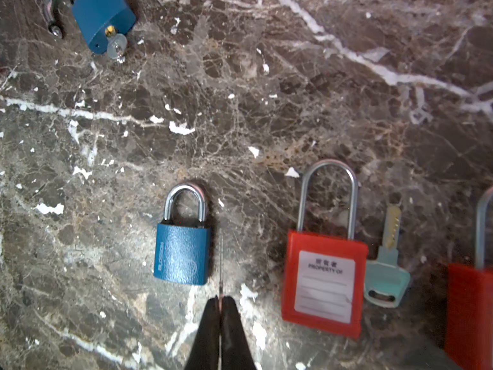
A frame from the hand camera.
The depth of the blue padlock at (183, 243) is 140 mm.
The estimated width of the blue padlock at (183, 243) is 37 mm.
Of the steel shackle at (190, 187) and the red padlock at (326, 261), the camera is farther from the steel shackle.
